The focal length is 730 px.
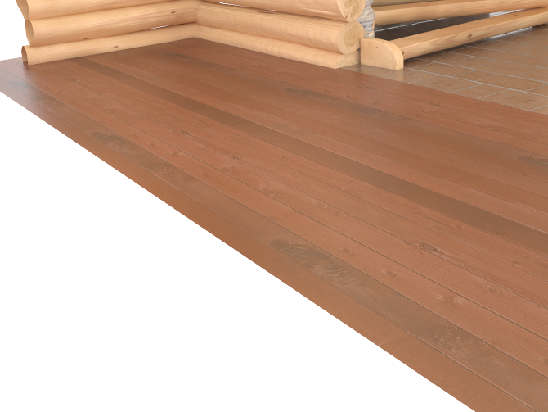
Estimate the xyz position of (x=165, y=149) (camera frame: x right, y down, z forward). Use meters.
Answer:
(-0.81, -0.42, 5.38)

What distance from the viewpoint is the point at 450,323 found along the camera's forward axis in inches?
120

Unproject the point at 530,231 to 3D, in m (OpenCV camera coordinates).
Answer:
(1.31, 0.13, 3.80)

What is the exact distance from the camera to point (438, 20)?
9884 mm

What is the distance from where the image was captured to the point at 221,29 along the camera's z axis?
945cm

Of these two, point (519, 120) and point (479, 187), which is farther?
point (519, 120)

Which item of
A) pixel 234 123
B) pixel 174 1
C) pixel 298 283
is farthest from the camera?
pixel 174 1

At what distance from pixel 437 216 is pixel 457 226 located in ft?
0.51

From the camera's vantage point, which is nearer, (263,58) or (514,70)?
(514,70)

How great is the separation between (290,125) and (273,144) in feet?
1.56

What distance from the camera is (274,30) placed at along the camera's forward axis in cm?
834

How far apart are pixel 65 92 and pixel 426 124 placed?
12.3 feet

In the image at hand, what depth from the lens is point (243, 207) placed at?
4285mm

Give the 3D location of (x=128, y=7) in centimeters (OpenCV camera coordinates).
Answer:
(-190, -259, 931)

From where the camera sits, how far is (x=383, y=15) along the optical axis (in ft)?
25.9

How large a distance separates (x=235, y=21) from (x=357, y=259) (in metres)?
6.04

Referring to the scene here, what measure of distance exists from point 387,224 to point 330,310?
94 centimetres

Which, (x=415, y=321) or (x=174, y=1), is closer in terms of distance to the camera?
(x=415, y=321)

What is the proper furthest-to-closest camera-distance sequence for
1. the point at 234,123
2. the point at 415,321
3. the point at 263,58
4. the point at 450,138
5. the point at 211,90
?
the point at 263,58
the point at 211,90
the point at 234,123
the point at 450,138
the point at 415,321

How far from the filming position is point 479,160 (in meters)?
4.79

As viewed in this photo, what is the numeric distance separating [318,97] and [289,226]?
2755mm

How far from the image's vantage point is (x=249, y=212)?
421cm

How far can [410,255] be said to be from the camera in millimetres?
3626
